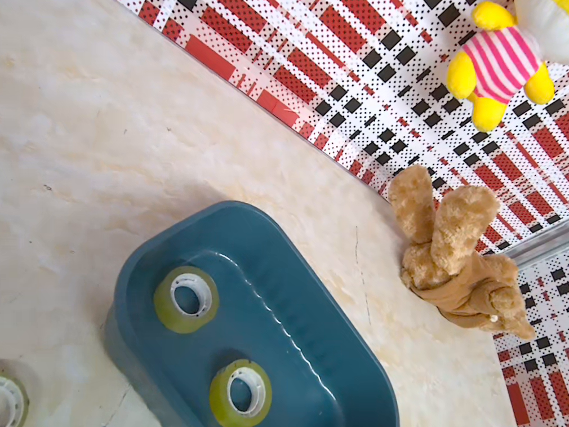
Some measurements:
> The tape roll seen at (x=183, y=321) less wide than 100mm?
yes
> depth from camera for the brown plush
about 544mm
